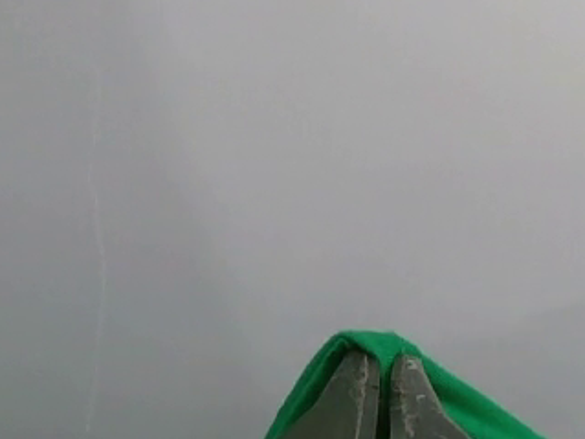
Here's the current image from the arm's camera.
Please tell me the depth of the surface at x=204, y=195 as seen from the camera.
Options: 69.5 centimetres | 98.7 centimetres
69.5 centimetres
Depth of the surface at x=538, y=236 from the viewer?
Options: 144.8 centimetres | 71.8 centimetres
71.8 centimetres
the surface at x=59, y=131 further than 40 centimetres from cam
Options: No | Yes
Yes
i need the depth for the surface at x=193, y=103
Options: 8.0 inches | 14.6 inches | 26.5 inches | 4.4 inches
26.5 inches
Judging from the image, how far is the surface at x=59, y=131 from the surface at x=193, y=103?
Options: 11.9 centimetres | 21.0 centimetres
11.9 centimetres
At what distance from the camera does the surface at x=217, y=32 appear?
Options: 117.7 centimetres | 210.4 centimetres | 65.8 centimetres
65.8 centimetres
